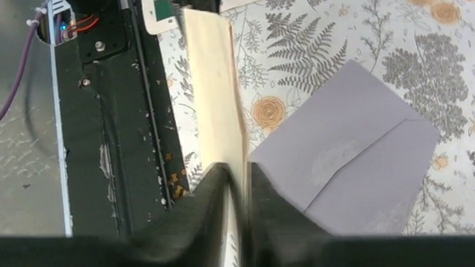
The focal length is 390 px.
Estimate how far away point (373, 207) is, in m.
0.40
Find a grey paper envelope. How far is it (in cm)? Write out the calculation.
Pixel: (343, 158)
Edges: (298, 110), (411, 206)
Size in pixels = sqrt((411 - 298)^2 + (206 - 110)^2) = 148 px
Physical size ≈ 15.8 cm
Depth = focal length * physical size / size in pixels = 390 * 15.8 / 148 = 41.6 cm
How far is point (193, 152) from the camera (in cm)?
46.2
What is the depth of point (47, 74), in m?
0.55
